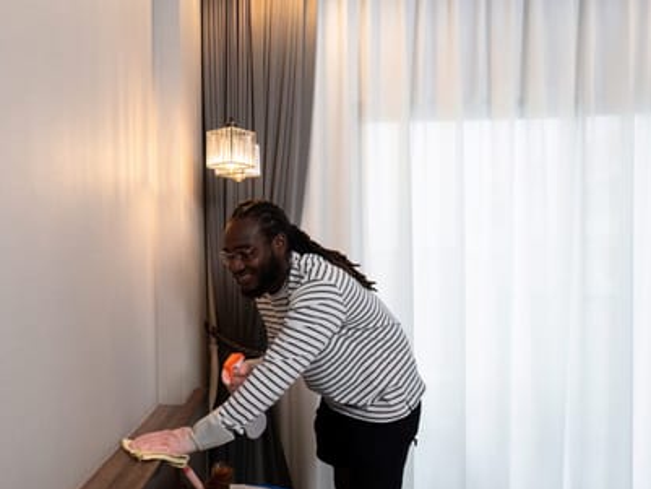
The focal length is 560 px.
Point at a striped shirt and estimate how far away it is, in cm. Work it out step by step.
Position in the image: (328, 350)
Opposite edges: (268, 340), (414, 361)
Span in pixels = √((414 − 268)² + (361 − 340)²) = 148 px
Real span ≈ 42.7 cm
Distance = focal length × real span ÷ span in pixels = 560 × 42.7 ÷ 148 = 161.6 cm
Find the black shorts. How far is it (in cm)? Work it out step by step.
Position in the image: (367, 449)
Opposite edges: (315, 429), (405, 463)
Span in pixels = √((405 − 315)² + (463 − 429)²) = 96 px
Real span ≈ 30.2 cm
Distance = focal length × real span ÷ span in pixels = 560 × 30.2 ÷ 96 = 176.2 cm
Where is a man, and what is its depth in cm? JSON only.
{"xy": [328, 364], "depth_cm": 164.9}
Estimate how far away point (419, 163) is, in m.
2.565
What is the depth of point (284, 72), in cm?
247.3
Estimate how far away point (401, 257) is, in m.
2.534
